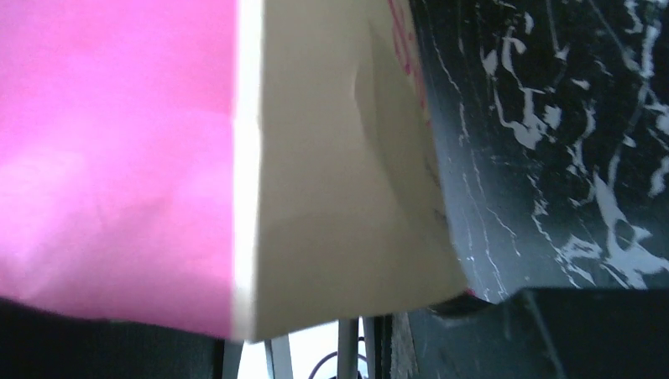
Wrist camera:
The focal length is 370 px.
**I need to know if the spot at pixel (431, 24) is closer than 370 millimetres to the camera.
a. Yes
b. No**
a

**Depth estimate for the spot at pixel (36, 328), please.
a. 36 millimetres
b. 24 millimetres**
a

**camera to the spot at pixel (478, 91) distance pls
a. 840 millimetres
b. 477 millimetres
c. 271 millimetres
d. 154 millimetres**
d

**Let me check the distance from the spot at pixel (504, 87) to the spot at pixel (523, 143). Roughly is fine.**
22 millimetres

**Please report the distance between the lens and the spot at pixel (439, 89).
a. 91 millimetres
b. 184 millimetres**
b

